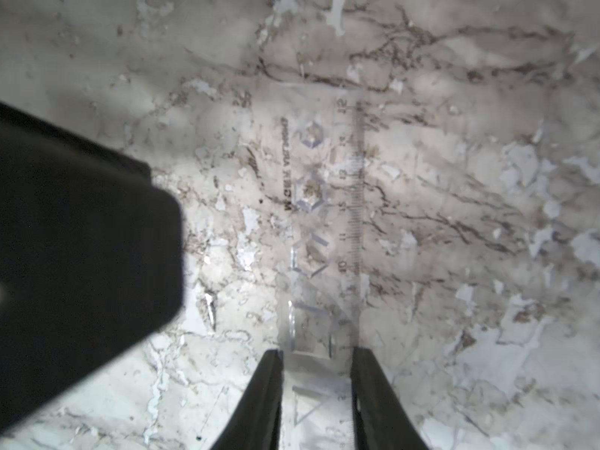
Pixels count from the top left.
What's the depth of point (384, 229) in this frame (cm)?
About 8.8 cm
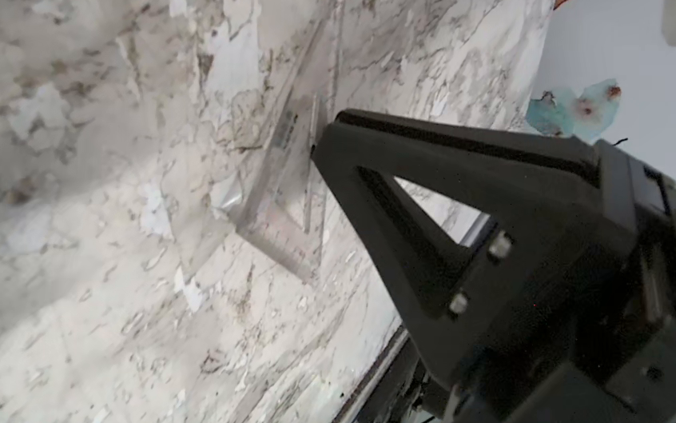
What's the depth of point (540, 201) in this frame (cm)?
About 14.3 cm
